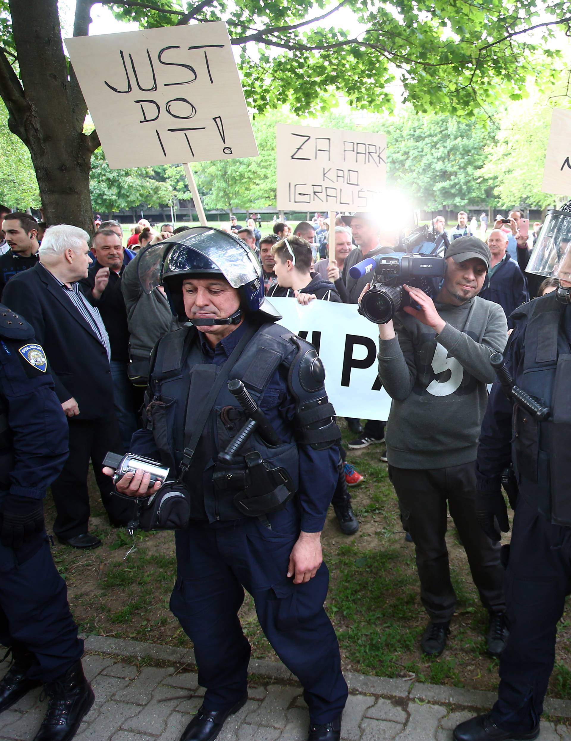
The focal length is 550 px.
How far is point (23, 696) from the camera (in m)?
2.676
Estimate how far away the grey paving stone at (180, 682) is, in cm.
274.6
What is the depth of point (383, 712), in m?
2.469
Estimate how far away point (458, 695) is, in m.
2.521
